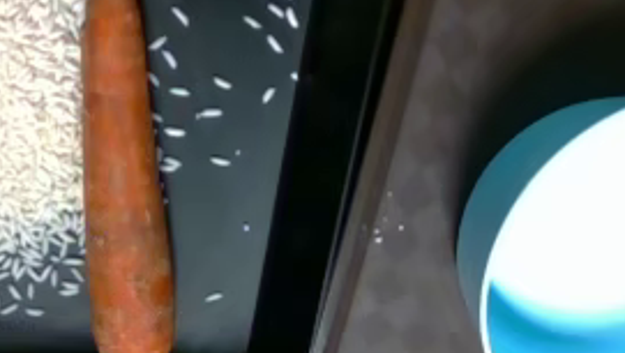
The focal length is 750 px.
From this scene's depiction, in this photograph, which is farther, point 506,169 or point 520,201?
point 506,169

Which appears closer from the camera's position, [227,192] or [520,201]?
[520,201]

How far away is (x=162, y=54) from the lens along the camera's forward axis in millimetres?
234

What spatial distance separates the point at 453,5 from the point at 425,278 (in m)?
0.096

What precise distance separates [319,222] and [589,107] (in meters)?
0.097

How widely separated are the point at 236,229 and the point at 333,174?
3.9 centimetres

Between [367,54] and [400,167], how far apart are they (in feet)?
0.174

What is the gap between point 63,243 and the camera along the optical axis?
0.799 feet

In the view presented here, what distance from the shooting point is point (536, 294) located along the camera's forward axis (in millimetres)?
289

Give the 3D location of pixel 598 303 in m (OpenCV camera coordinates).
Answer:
(0.102, 0.046, 0.295)

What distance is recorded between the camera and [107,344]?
0.235m

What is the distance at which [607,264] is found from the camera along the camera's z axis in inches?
11.45

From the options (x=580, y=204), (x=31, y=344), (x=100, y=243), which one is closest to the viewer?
(x=100, y=243)

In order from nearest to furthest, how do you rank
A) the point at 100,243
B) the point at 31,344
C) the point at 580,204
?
1. the point at 100,243
2. the point at 31,344
3. the point at 580,204

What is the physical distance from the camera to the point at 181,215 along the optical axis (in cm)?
25.0

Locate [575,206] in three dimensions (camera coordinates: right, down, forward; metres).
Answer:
(0.090, 0.010, 0.280)

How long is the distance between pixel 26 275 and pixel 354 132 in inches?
4.68

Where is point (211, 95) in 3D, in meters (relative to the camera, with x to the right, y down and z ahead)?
(-0.033, -0.026, 0.241)

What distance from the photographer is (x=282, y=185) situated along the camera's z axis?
0.256 m

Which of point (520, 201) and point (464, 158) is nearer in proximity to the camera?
point (520, 201)

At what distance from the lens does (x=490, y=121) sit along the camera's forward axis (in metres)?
0.268

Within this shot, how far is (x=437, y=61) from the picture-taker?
0.256 m
